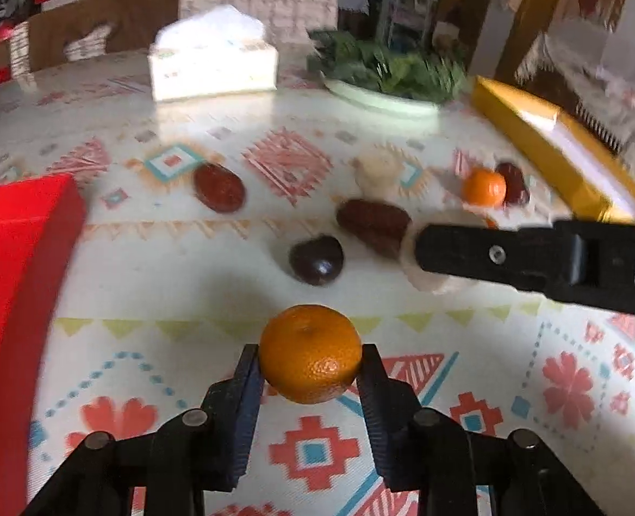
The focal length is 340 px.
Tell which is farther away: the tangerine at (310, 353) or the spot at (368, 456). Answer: spot at (368, 456)
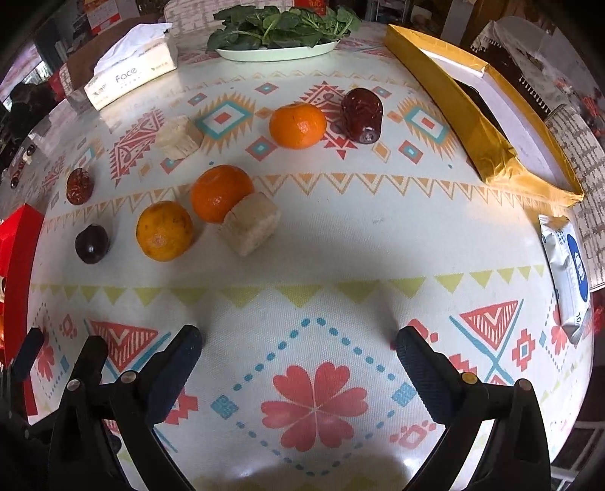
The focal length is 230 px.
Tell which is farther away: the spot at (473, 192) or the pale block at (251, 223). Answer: spot at (473, 192)
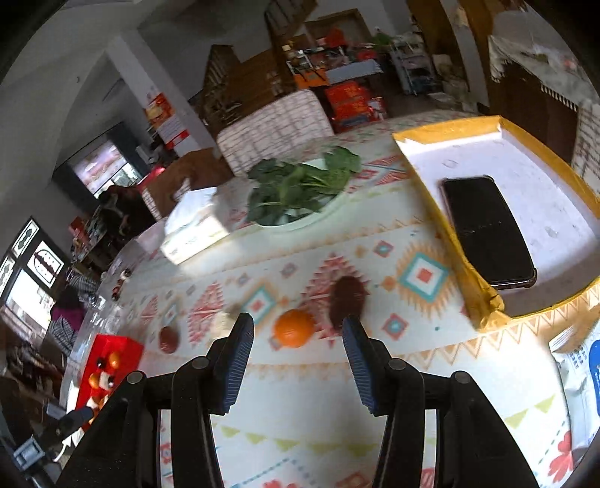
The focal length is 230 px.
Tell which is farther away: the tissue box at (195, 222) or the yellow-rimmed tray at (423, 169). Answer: tissue box
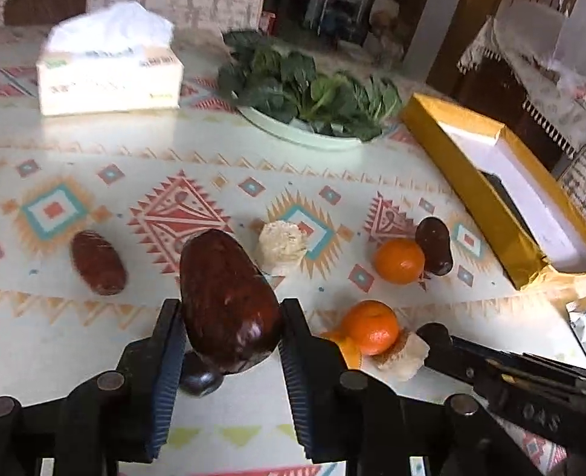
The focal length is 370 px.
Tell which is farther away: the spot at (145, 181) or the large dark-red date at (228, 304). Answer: spot at (145, 181)
